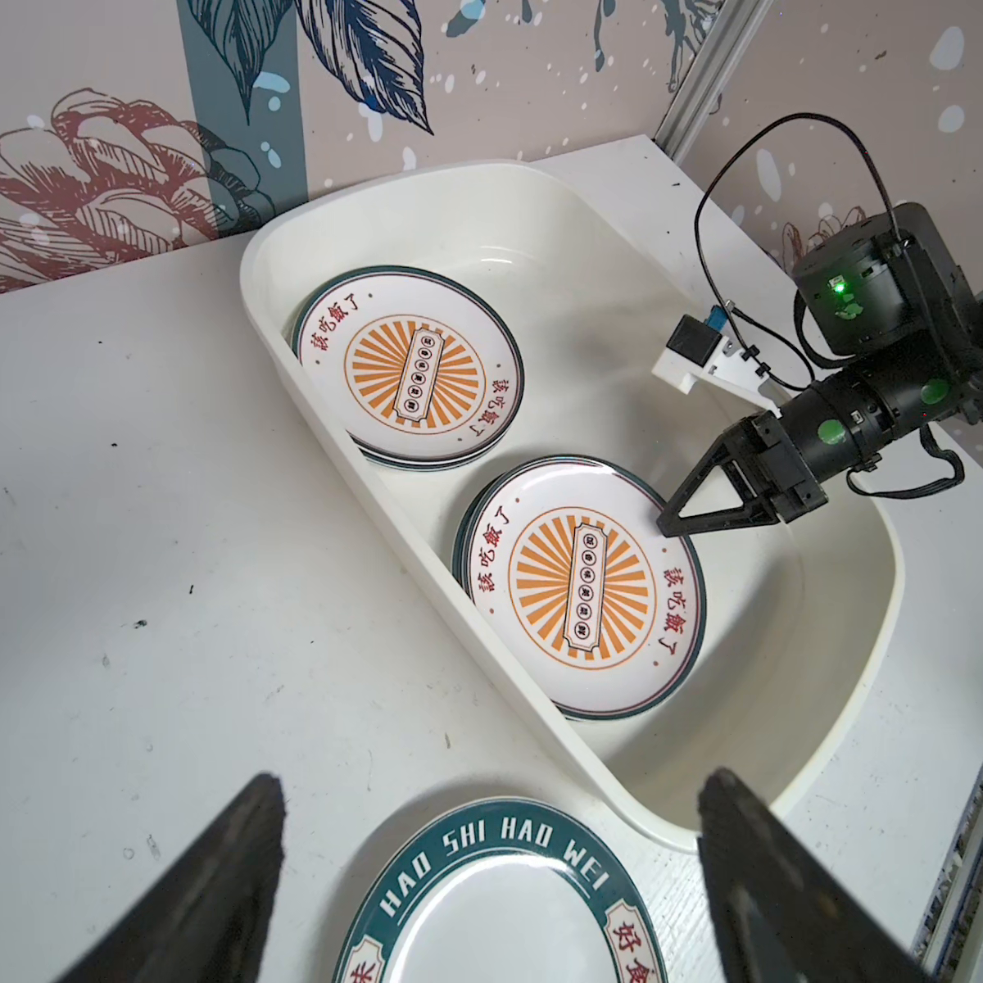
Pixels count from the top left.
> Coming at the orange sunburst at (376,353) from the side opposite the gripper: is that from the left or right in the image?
left
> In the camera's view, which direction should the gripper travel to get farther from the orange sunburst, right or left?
right
